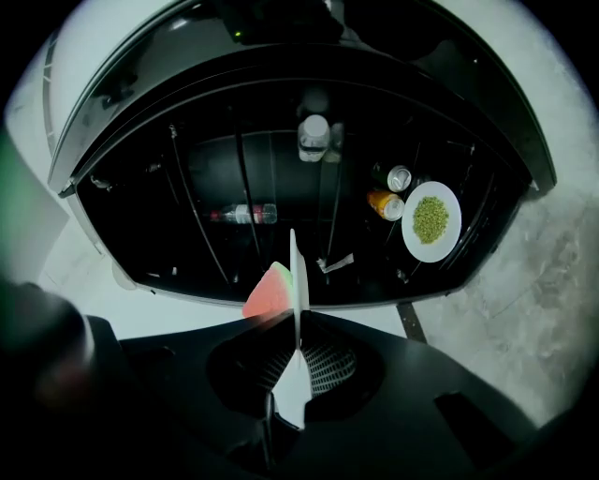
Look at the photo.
[request] Which object lies further away from the lens, pixel (324, 202) or pixel (428, 187)?
(1) pixel (324, 202)
(2) pixel (428, 187)
[reply] (1)
[request] Determine whether pixel (173, 269) is located at a distance greater than 60 centimetres from the camera.
(1) Yes
(2) No
[reply] (2)
[request] Which sits further from the lens, pixel (261, 211) or pixel (277, 291)?
(1) pixel (277, 291)
(2) pixel (261, 211)
[reply] (2)
[request] From the camera's point of view, which is nearer: pixel (307, 350) or pixel (271, 171)?
(1) pixel (307, 350)
(2) pixel (271, 171)
[reply] (1)
